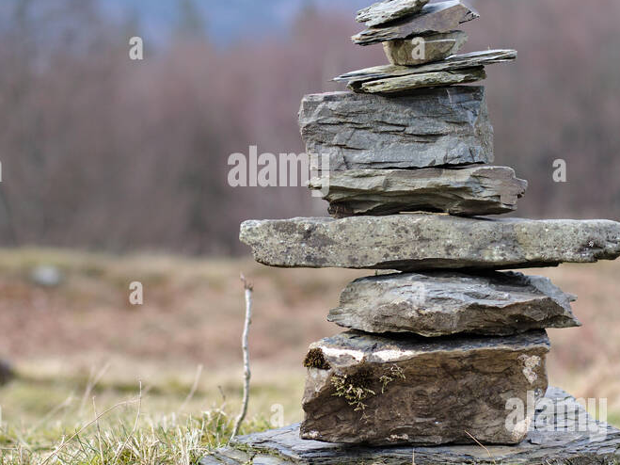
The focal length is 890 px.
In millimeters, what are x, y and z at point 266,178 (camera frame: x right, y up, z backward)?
(-365, 455, -7418)

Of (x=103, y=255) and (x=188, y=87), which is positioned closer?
(x=103, y=255)

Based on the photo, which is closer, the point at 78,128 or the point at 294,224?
the point at 294,224

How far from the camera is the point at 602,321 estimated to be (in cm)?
1561

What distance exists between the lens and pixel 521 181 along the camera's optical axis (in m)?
4.38

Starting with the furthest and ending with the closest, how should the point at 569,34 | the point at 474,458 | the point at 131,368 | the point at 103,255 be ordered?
the point at 569,34
the point at 103,255
the point at 131,368
the point at 474,458

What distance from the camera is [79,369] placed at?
1062 centimetres

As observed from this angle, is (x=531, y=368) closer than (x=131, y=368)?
Yes

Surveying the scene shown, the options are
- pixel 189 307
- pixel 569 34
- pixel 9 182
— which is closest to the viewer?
pixel 189 307

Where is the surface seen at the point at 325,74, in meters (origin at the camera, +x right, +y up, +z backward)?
(0.63, 6.34, -35.53)

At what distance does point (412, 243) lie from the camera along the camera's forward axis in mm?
4256

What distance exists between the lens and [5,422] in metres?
6.40

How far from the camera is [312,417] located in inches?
166

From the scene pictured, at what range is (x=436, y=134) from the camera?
4.37 m

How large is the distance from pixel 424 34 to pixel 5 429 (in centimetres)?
344

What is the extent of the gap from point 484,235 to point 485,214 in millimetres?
195

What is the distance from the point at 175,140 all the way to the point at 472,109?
31.3 metres

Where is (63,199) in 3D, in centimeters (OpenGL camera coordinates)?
(-784, 107, -2789)

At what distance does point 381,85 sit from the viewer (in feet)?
14.2

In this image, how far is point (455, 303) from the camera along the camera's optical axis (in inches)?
161

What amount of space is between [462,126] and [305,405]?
1549mm

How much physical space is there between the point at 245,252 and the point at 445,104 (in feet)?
94.5

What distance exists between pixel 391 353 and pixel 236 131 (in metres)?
33.0
